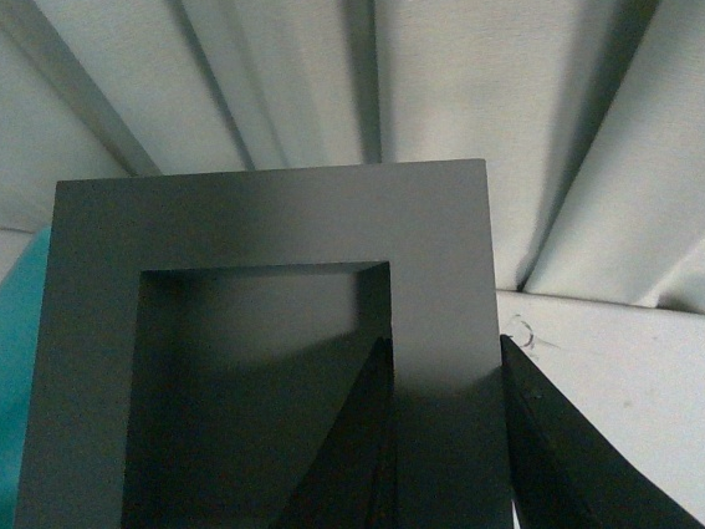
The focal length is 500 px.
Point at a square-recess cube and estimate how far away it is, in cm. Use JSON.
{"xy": [219, 305], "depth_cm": 11.0}
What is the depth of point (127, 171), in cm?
38.5
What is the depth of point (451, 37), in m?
0.21
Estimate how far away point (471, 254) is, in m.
0.09
